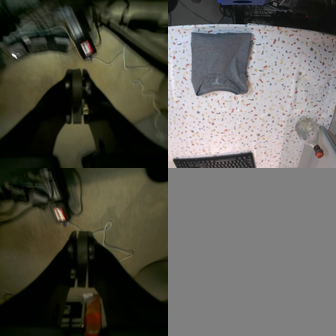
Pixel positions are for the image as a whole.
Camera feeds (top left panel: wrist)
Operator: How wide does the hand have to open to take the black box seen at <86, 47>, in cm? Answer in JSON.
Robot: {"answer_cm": 10.8}
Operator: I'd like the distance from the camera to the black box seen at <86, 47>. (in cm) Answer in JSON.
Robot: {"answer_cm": 79.1}
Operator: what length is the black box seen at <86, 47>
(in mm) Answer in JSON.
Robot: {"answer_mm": 287}
